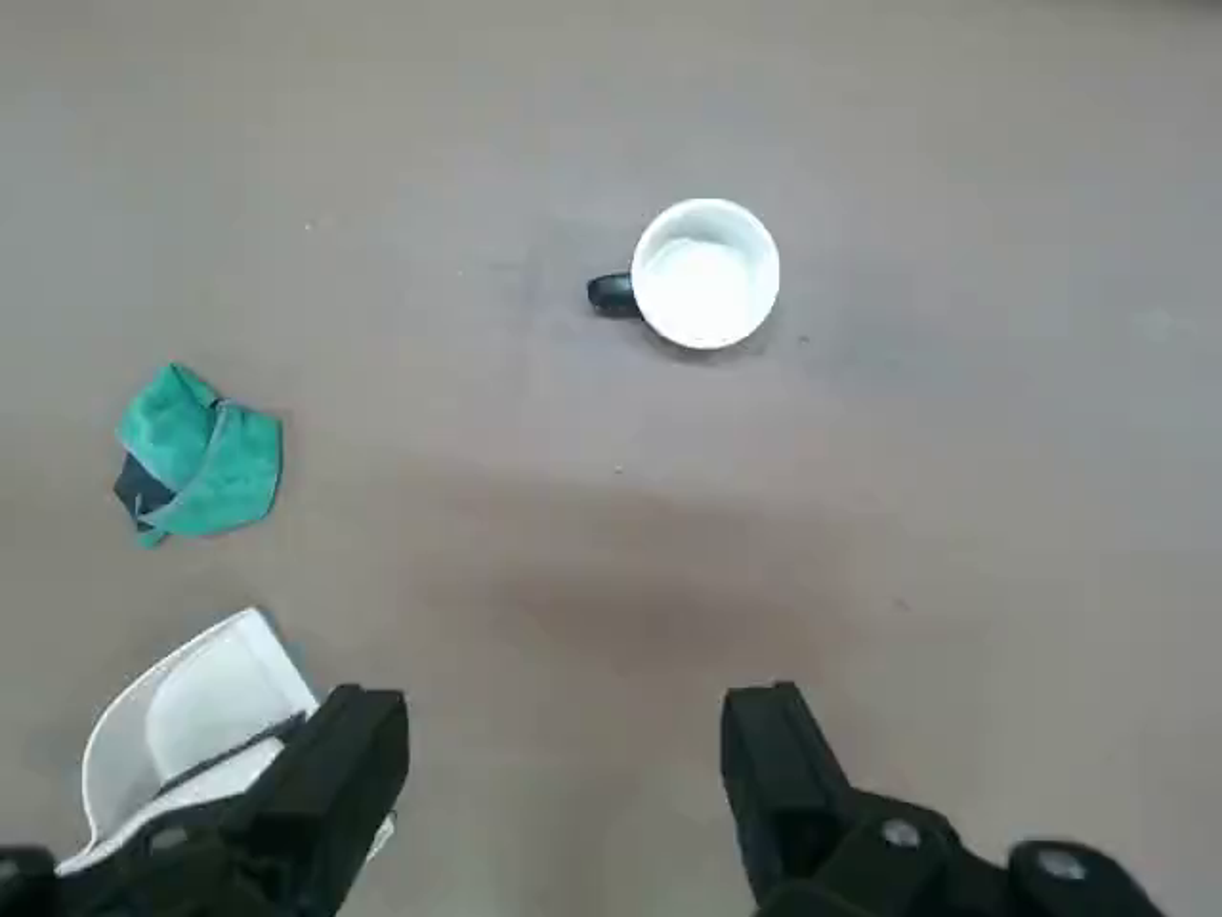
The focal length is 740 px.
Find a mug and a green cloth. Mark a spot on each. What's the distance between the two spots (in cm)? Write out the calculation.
Mug: pixel (701, 281), depth ≈ 54.4 cm
Green cloth: pixel (210, 447), depth ≈ 55.7 cm
Gap across the image ≈ 39.0 cm
Depth gap = 55.7 - 54.4 = 1.3 cm
Straight-line distance = √(gap across the image² + depth gap²) = √(39.0² + 1.3²) = 39.0 cm
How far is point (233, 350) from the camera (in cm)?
56.6
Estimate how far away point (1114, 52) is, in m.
0.532
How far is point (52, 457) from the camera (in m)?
0.578
